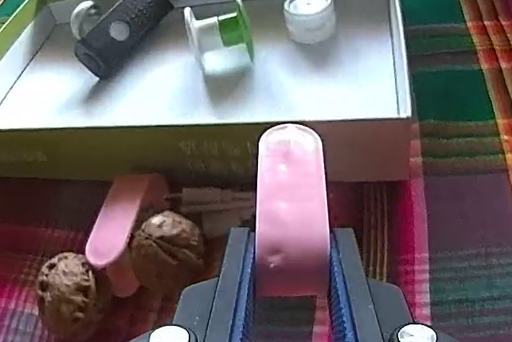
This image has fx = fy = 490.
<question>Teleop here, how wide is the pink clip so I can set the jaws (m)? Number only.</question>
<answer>0.018</answer>
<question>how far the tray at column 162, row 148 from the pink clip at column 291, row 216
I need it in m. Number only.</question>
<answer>0.089</answer>
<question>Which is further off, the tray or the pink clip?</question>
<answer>tray</answer>
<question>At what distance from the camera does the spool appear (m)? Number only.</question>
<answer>0.247</answer>
